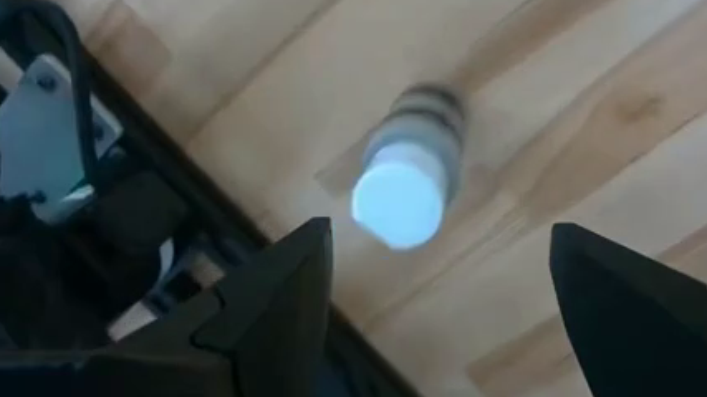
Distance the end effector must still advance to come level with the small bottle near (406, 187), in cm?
4.3 centimeters ahead.
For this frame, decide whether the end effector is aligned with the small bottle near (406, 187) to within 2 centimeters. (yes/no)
Yes.
